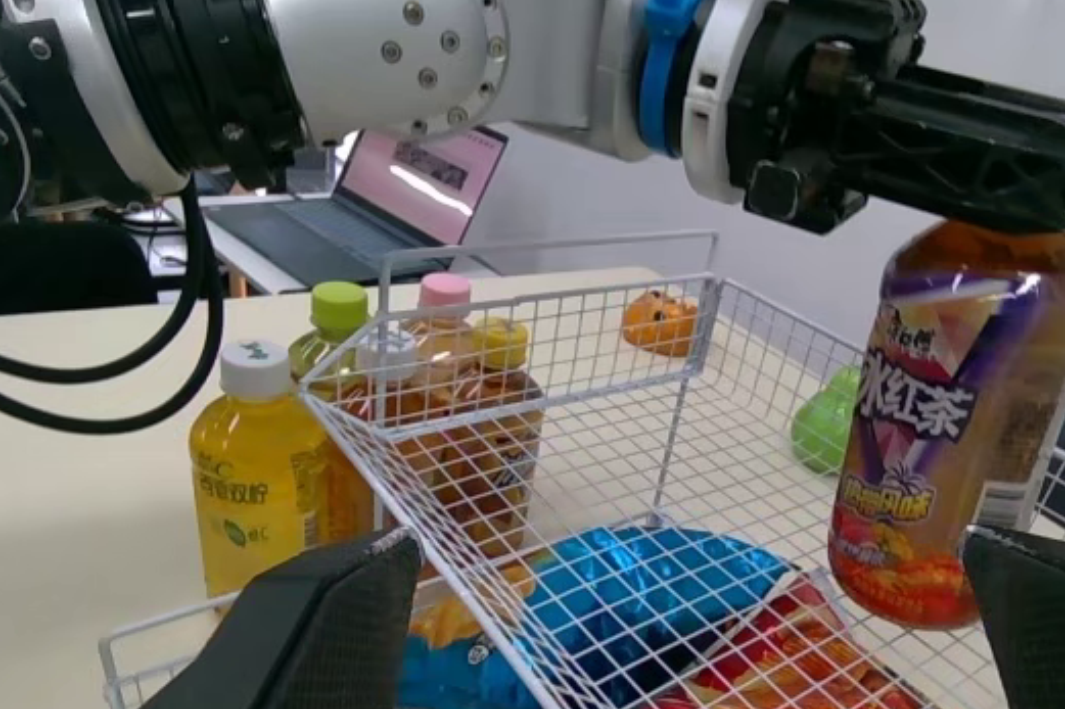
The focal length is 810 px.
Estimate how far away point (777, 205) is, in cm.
21.1
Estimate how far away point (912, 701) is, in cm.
32.3
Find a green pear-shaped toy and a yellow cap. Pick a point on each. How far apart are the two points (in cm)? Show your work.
Green pear-shaped toy: at (820, 428), depth ≈ 64.1 cm
Yellow cap: at (501, 340), depth ≈ 41.1 cm
Difference across the image ≈ 21.8 cm
Depth difference = 64.1 - 41.1 = 23.0 cm
Total distance = √(difference across the image² + depth difference²) = √(21.8² + 23.0²) = 31.7 cm
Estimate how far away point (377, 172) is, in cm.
122.6
